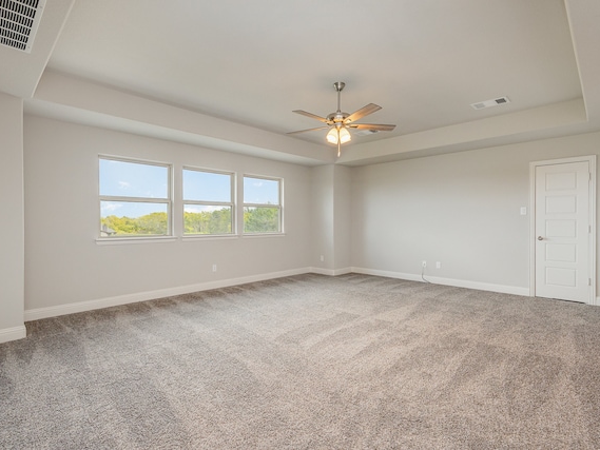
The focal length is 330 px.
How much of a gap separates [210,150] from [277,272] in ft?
9.02

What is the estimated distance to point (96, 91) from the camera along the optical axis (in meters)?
3.84

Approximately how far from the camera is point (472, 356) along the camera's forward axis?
2.95 metres

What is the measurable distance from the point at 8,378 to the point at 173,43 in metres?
3.01

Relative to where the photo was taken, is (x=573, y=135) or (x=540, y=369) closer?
(x=540, y=369)

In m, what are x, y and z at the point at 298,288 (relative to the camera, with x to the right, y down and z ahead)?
(-0.02, 1.10, 5.82)

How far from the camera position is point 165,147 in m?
5.16

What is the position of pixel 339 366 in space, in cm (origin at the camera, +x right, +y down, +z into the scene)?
(32, 117, 277)

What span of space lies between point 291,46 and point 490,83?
2.36 m

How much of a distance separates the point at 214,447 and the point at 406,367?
1.65 m

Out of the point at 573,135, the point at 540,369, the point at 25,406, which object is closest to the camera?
the point at 25,406

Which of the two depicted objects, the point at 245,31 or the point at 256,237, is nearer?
the point at 245,31

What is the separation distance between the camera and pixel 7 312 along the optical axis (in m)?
3.36

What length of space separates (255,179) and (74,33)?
13.1ft

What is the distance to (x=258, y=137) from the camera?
5.61 m

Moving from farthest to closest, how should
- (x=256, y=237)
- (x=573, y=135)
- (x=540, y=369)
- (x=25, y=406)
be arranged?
(x=256, y=237) > (x=573, y=135) > (x=540, y=369) > (x=25, y=406)

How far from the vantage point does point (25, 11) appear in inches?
82.1

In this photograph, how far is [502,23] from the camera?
2.62 m

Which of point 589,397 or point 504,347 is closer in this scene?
point 589,397

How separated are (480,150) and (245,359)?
5204 millimetres

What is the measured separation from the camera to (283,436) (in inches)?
73.7

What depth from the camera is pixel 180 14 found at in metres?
2.52

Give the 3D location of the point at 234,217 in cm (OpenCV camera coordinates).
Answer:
(-122, -14, 622)
